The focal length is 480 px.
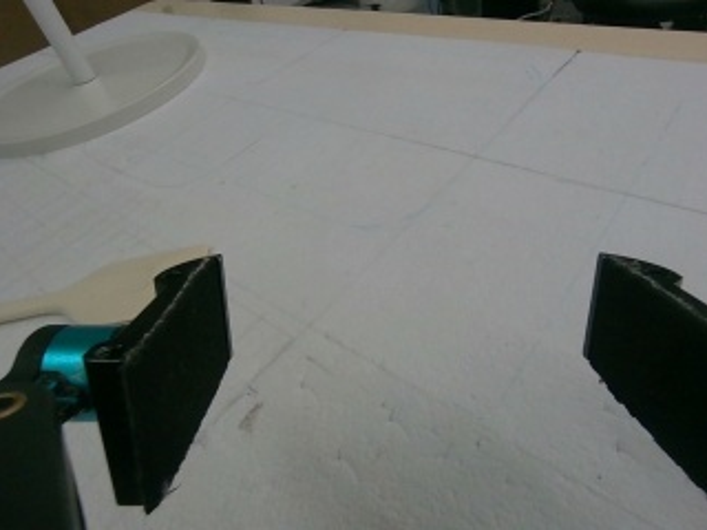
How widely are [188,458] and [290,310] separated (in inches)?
2.51

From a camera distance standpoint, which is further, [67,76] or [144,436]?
[67,76]

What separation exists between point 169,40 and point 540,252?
0.43 m

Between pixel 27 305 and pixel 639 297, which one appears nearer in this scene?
pixel 639 297

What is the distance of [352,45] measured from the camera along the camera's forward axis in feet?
1.25

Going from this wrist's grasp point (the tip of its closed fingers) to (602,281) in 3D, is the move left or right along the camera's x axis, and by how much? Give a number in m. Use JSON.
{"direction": "right", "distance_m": 0.039}

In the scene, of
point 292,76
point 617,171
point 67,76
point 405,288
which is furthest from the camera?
point 67,76

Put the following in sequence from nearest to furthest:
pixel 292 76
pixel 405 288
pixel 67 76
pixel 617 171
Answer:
pixel 405 288, pixel 617 171, pixel 292 76, pixel 67 76

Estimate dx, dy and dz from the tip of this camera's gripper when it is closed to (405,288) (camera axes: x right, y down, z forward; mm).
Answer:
(10, 3, 74)

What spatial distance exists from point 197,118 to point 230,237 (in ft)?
0.50

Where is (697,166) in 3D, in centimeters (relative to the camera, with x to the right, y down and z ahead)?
(14.6, -4.2, 20.1)

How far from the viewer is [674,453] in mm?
75

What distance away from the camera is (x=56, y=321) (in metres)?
0.22

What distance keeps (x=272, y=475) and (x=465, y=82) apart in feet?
0.83

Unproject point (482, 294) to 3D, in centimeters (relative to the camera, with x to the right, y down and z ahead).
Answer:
(4.7, 1.1, 17.6)

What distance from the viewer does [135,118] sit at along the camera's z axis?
36.5 cm

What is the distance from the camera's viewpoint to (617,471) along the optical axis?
4.90 inches

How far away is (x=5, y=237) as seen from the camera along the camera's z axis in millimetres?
280

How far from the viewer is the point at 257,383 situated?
0.17m

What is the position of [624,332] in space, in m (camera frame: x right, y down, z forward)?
(0.049, 0.012, 0.086)

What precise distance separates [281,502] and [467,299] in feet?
0.30

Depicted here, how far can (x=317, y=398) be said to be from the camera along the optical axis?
16.0 cm

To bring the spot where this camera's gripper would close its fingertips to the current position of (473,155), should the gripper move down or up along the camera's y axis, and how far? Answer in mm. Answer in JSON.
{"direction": "up", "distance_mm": 61}

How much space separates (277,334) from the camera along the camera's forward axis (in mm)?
183

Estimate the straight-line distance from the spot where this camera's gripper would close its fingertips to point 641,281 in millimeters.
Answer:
50

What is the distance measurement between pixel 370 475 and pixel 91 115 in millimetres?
344

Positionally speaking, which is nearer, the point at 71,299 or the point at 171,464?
the point at 171,464
